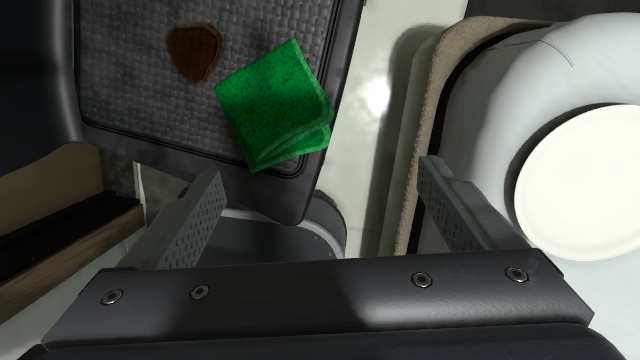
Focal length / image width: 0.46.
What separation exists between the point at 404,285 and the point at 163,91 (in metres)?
0.491

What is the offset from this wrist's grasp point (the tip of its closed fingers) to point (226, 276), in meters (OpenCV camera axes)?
(-0.022, 0.024, -0.089)

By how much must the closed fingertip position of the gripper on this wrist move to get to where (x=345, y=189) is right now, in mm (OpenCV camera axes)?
(79, 29, 778)

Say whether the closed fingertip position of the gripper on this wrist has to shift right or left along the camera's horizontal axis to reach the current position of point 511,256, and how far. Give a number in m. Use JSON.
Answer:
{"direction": "right", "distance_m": 0.046}

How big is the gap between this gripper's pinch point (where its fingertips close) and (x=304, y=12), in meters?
0.332

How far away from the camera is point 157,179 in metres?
0.980

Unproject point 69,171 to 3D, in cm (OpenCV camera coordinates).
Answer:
(-70.7, -2.4, 86.9)

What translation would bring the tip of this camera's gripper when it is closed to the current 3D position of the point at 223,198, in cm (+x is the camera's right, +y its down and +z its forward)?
(-5.1, 1.0, -0.1)

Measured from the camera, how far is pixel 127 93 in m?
0.465

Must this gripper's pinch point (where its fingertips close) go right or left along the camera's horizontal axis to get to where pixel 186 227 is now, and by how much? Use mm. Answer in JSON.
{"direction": "left", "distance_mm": 52}

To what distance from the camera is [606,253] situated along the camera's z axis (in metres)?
0.400

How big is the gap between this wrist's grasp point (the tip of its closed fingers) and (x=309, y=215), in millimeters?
592

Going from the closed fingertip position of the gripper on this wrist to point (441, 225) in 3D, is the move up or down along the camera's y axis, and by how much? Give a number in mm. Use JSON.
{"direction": "down", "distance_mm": 19}

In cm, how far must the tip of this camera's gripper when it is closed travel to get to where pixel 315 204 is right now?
66.3

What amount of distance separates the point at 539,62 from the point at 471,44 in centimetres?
18.3

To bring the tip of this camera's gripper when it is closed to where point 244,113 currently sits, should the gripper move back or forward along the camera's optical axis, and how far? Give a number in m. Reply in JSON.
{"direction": "forward", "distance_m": 0.273}

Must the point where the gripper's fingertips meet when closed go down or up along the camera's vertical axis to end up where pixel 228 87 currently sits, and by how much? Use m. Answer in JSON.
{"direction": "up", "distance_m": 0.128}

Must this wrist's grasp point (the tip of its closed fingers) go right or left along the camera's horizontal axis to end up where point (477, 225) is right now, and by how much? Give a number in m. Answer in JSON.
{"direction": "right", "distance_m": 0.054}

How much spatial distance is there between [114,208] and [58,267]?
0.236 m

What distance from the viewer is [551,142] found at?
0.368 m
